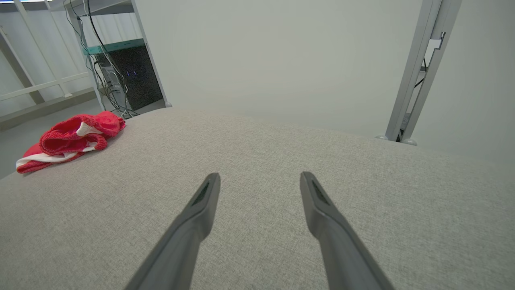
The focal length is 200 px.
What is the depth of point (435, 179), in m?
0.227
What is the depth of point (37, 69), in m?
1.522
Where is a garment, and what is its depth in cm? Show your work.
Location: (70, 139)
Endpoints: (62, 121), (75, 158)
Size in the image = sqrt((75 - 62)**2 + (158 - 121)**2) = 39 px
Real size ~ 6.6 cm
Distance = focal length * real size / size in the image = 200 * 6.6 / 39 = 33.8 cm
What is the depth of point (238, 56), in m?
0.684
